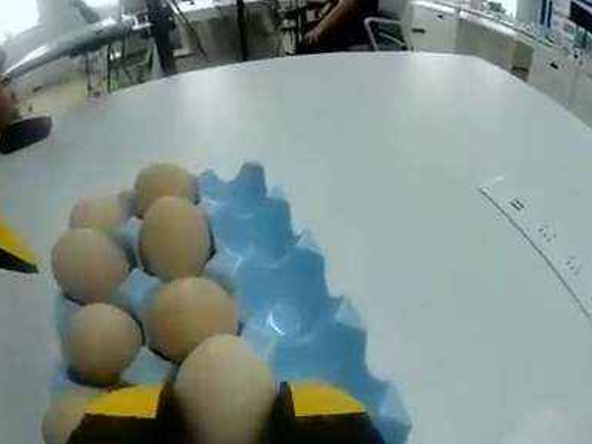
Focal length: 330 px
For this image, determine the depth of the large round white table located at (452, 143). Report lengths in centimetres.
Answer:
35.0
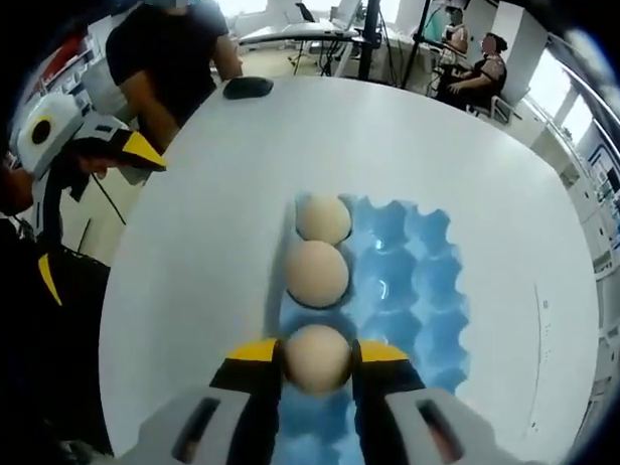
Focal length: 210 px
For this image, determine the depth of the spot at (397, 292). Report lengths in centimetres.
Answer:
14.1
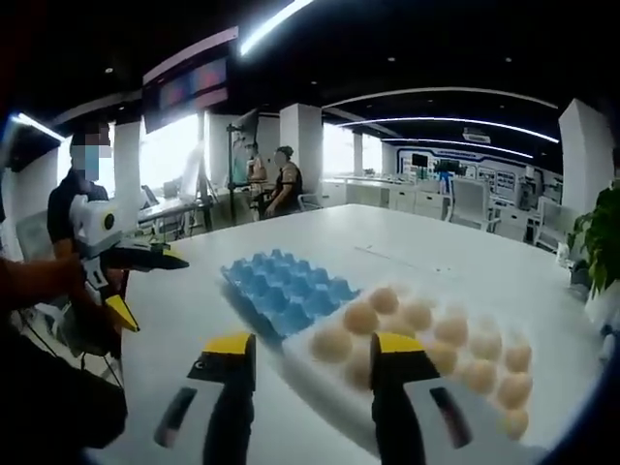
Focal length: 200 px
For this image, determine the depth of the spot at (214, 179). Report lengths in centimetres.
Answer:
411.6
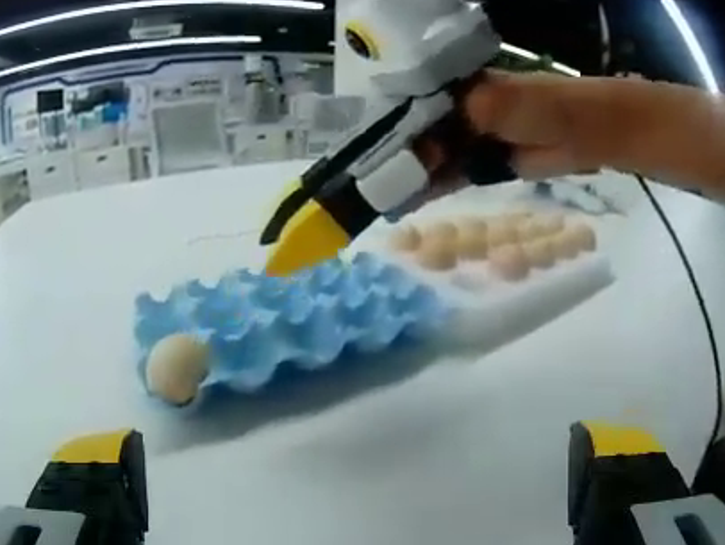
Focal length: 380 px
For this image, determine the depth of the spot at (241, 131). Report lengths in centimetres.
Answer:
266.3
